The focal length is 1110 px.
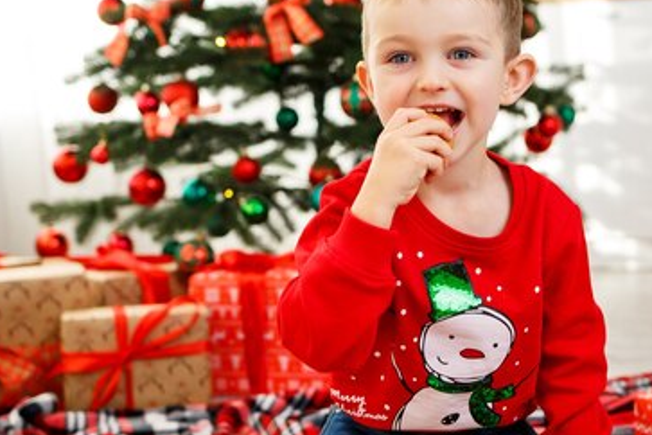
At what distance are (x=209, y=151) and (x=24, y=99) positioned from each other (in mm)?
689

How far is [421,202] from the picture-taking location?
1.02 m

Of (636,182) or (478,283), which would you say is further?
(636,182)

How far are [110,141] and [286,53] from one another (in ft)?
1.29

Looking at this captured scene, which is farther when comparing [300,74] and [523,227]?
[300,74]

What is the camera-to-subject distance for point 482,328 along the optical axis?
1.00 meters

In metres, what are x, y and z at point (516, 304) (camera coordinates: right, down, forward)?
(0.18, 0.08, 1.01)

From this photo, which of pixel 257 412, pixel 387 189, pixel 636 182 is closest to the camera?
pixel 387 189

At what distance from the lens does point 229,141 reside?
81.8 inches

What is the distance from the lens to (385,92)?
0.96m

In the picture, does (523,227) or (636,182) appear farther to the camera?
(636,182)

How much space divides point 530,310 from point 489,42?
251 mm

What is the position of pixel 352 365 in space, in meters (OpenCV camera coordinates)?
(0.02, 0.13, 0.99)

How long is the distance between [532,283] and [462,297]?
7 cm

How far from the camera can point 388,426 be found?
3.40 ft

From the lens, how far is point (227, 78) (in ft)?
6.62

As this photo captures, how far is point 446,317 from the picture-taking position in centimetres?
100

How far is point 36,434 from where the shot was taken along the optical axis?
1.62 metres

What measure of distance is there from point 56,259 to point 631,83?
1840 mm

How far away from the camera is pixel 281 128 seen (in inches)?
80.8

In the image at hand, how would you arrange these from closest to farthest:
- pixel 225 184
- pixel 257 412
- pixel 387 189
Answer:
pixel 387 189 → pixel 257 412 → pixel 225 184

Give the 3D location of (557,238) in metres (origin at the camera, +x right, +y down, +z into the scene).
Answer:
(0.22, 0.02, 1.05)

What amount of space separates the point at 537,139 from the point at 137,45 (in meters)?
0.76
